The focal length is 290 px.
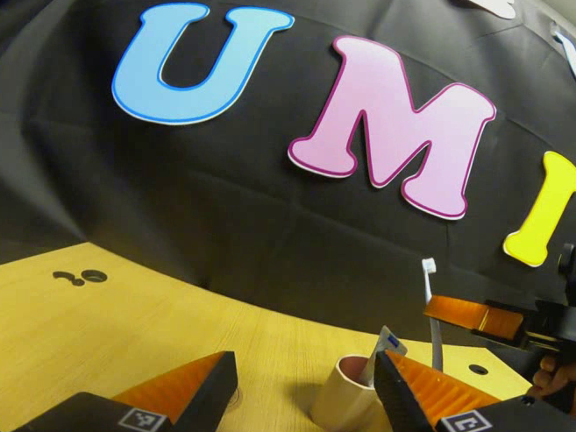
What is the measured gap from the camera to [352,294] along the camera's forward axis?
516 millimetres

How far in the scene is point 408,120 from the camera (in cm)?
44.2

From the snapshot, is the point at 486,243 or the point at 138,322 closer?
the point at 138,322

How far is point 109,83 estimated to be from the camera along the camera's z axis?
16.50 inches

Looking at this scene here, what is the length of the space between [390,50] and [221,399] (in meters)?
0.602

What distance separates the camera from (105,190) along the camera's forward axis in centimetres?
49.4

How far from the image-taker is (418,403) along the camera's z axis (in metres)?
0.078

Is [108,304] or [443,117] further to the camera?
[443,117]

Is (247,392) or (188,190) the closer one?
(247,392)

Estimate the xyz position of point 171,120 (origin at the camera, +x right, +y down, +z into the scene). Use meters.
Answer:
(-0.206, -0.191, 0.437)

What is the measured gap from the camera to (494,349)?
52.5 cm

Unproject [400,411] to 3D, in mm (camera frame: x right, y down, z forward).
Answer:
(45, 91, 82)

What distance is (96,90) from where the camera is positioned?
1.386 ft

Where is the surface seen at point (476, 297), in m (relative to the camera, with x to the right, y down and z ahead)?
(0.420, 0.202, 0.501)

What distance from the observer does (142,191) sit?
0.493 meters

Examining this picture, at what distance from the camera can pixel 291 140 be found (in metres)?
0.457

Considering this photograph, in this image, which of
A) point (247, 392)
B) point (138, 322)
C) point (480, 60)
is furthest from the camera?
point (480, 60)

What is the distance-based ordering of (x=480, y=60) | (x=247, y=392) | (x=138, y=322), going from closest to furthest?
(x=247, y=392) < (x=138, y=322) < (x=480, y=60)

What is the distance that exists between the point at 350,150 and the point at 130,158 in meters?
0.408

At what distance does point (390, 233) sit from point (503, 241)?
0.276m

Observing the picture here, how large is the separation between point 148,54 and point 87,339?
0.551m

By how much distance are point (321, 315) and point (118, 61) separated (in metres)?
0.725

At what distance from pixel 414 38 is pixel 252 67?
0.333 m
